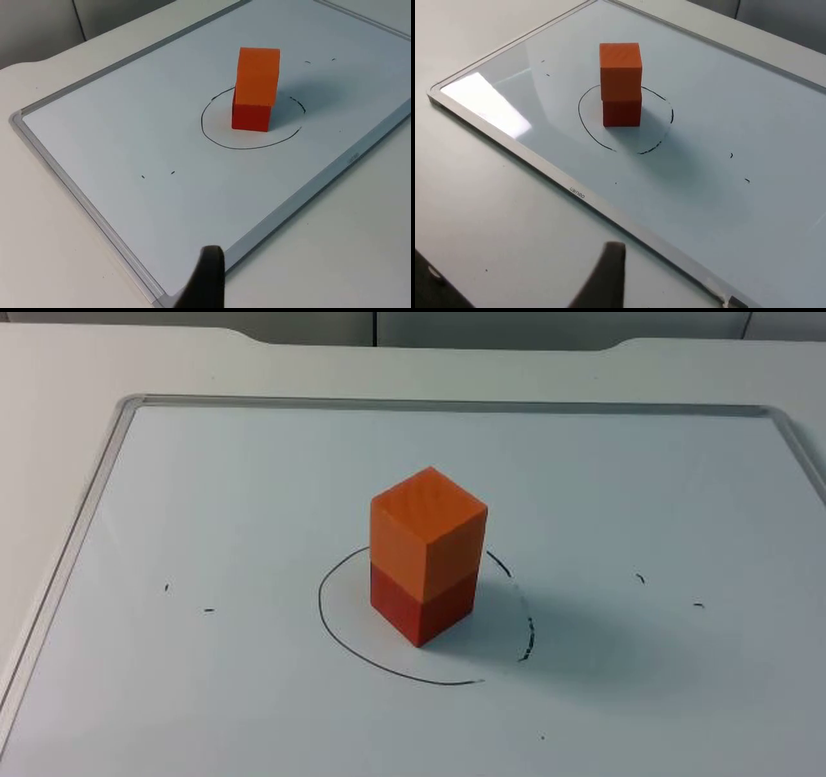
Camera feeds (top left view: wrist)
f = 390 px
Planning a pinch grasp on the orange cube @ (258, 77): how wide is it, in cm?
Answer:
About 5.2 cm
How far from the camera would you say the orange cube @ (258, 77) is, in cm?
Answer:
About 47.6 cm
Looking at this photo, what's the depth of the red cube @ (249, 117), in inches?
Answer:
About 20.4 in
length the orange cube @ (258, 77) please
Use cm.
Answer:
About 10.8 cm
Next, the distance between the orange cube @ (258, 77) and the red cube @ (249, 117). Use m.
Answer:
About 0.060 m
